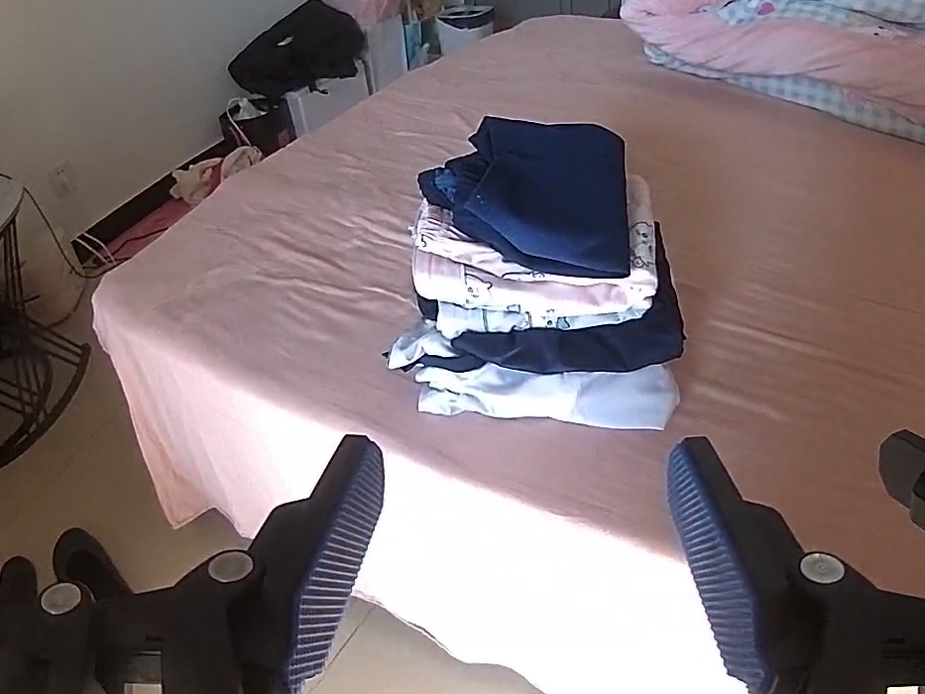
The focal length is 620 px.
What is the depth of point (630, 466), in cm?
46.2
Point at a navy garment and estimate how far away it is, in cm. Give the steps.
Pixel: (539, 193)
Opposite edges: (421, 188), (626, 203)
Apparent size = √((626 - 421)² + (203 - 188)²) = 206 px
Physical size ≈ 15.4 cm
Distance from the camera = focal length × physical size / apparent size = 620 × 15.4 / 206 = 46.3 cm
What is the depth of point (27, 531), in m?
0.895
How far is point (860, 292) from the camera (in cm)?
61.1
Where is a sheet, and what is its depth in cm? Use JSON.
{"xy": [865, 287], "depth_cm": 62.0}
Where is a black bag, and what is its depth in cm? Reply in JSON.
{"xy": [319, 41], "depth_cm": 209.2}
